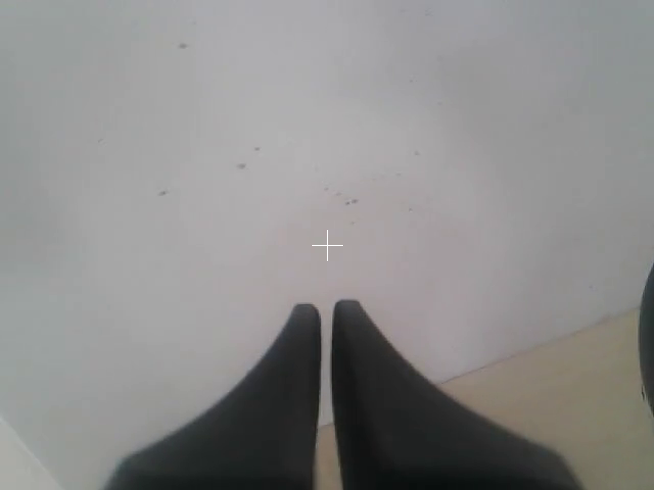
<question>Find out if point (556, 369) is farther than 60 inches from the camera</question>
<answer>no</answer>
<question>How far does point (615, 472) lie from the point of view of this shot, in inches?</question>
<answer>21.8</answer>
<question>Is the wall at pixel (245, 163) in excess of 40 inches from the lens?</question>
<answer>no</answer>
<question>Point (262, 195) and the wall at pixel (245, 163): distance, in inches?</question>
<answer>1.7</answer>
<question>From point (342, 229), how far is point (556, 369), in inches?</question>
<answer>14.3</answer>
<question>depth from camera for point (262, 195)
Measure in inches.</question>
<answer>23.6</answer>
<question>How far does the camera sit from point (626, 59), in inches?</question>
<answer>24.3</answer>
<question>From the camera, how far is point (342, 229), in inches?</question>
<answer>24.9</answer>
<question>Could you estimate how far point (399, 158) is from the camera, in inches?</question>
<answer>24.1</answer>
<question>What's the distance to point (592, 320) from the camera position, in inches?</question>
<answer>29.7</answer>
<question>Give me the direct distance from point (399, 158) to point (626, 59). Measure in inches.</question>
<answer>11.9</answer>
